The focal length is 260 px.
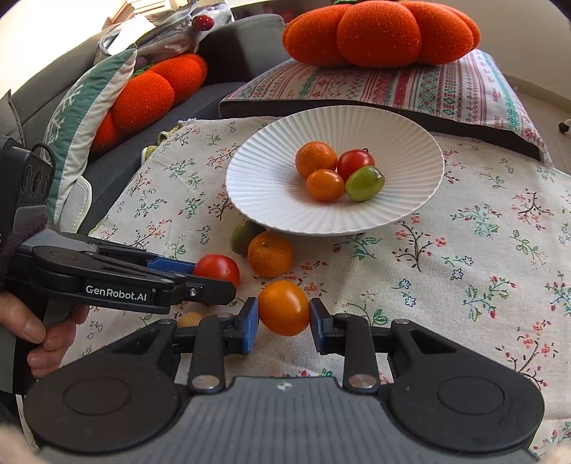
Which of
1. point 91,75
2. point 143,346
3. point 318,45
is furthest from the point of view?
point 91,75

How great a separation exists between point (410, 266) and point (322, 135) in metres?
0.190

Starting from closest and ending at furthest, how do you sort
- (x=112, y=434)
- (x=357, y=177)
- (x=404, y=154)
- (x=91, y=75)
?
1. (x=112, y=434)
2. (x=357, y=177)
3. (x=404, y=154)
4. (x=91, y=75)

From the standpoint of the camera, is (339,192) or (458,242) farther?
(339,192)

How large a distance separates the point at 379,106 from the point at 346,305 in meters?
0.274

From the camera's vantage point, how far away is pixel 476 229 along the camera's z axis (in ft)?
0.637

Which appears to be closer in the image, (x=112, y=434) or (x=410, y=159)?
(x=112, y=434)

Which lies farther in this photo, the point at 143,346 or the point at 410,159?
the point at 410,159

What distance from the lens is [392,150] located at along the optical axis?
0.254m

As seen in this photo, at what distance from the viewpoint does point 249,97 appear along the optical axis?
0.420m

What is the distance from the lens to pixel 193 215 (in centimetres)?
30.1

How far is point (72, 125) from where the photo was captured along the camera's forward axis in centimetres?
34.9

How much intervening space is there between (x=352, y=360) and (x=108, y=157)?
1.950ft

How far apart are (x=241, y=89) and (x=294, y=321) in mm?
461

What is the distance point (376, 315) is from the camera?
0.173 metres

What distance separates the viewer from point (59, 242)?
0.144 m

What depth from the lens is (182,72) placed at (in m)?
0.467

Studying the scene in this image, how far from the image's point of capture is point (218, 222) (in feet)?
0.915

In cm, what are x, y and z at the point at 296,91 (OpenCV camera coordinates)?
(2.3, -24.3, 37.9)

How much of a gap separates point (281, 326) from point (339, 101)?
12.91 inches

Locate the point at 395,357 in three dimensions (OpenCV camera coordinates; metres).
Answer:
(0.038, 0.039, 0.079)

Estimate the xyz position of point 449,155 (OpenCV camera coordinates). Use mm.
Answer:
(200, -104, 261)

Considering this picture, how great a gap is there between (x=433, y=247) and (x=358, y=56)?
28.0cm
